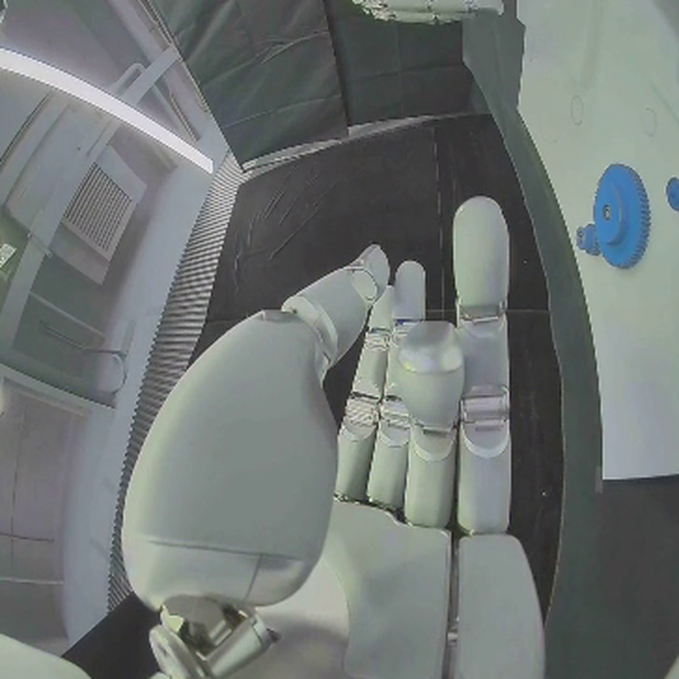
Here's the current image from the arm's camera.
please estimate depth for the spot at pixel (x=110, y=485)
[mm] Maybe 1029 millimetres.
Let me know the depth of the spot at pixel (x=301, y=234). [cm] Roughly 100.8 centimetres from the viewpoint.
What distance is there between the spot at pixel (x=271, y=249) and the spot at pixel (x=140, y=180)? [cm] Best guess: 128.2 centimetres.
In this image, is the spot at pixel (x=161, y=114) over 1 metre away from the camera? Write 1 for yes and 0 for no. 1
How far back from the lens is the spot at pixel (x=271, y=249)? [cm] The depth is 105.7 centimetres.
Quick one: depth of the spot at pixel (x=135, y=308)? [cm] Its depth is about 134.8 centimetres.
